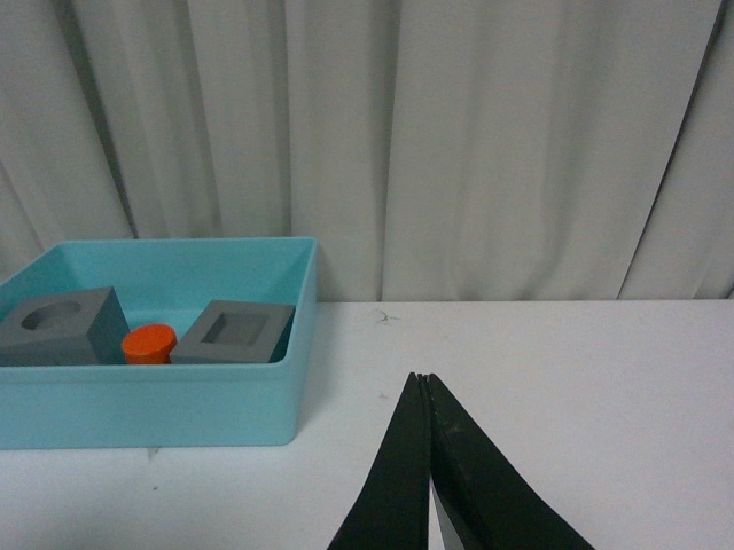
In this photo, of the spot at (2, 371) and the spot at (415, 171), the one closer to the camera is the spot at (2, 371).
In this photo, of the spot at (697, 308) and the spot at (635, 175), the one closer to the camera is the spot at (635, 175).
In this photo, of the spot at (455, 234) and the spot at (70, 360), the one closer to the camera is the spot at (70, 360).
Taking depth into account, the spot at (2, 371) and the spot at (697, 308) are 30.0 inches apart.
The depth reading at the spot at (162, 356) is 16.0 inches.
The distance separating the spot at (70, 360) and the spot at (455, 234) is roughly 17.0 inches.
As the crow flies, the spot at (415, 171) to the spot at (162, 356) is 12.5 inches.
